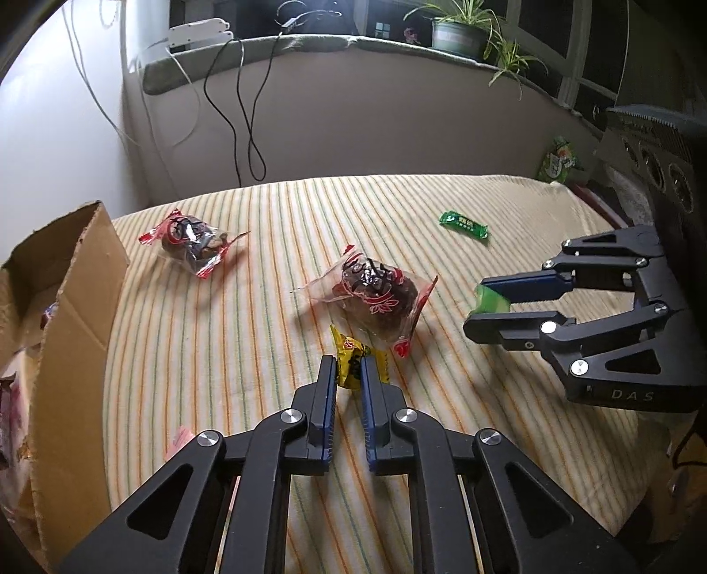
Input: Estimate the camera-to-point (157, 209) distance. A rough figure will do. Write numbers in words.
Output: two hundred thirty-three millimetres
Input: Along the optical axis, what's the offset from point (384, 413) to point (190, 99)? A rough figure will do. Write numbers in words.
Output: two hundred eighty-five millimetres
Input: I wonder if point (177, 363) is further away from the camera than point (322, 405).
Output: yes
